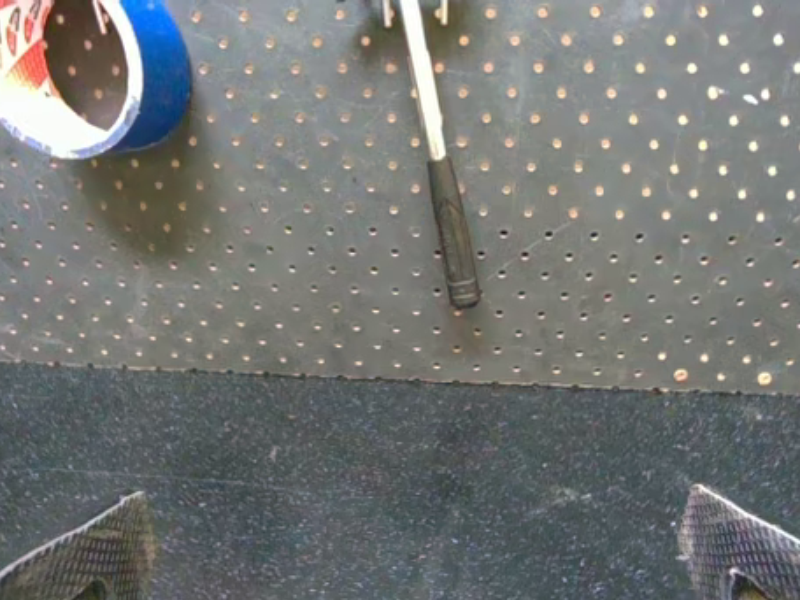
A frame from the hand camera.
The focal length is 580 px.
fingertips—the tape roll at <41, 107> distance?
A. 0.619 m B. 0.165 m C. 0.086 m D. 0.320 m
D. 0.320 m

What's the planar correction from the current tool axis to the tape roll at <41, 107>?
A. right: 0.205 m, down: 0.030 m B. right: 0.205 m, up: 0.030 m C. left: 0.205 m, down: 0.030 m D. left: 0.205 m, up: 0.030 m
D. left: 0.205 m, up: 0.030 m

